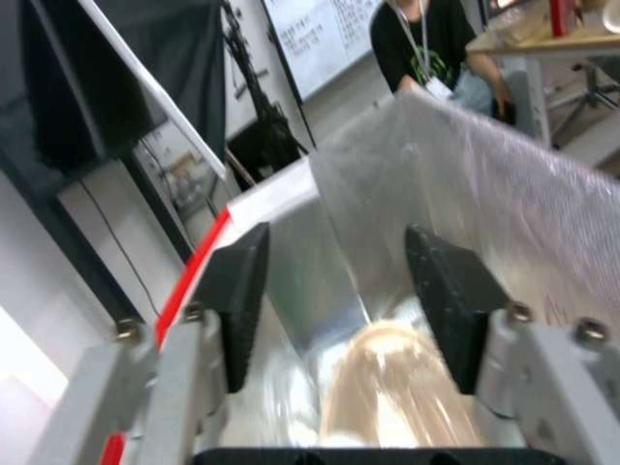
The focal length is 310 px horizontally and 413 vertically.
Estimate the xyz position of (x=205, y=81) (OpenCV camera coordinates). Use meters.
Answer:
(-0.363, -0.407, 1.078)

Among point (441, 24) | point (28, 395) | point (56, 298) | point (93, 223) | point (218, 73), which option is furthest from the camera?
point (441, 24)

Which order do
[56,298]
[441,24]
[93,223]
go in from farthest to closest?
[441,24], [93,223], [56,298]

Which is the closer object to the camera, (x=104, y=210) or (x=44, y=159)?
(x=44, y=159)

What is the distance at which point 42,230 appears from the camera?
2.527ft

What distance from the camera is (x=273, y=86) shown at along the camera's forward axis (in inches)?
88.96

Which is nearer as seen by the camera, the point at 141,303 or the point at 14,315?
the point at 14,315

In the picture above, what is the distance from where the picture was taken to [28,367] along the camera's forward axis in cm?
67.0

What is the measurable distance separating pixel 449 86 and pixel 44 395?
5.763 ft

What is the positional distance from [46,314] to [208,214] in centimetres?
107.8

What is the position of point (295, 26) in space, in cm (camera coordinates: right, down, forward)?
(-10.0, -108.8, 212.8)

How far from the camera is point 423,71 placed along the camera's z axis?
1517mm

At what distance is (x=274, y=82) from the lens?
2.25m

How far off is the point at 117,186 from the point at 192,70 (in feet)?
1.26

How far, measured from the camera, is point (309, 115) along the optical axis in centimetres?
242.5

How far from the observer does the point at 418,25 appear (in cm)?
146.3

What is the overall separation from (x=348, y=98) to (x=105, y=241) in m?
1.98

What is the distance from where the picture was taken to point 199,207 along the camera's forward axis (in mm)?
1757

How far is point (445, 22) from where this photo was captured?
147.3 centimetres

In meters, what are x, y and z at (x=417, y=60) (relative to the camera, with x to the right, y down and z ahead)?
(0.523, -0.646, 1.505)

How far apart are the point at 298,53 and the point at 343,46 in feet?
1.08

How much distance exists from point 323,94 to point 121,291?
1929 mm

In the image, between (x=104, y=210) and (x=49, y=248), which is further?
(x=104, y=210)
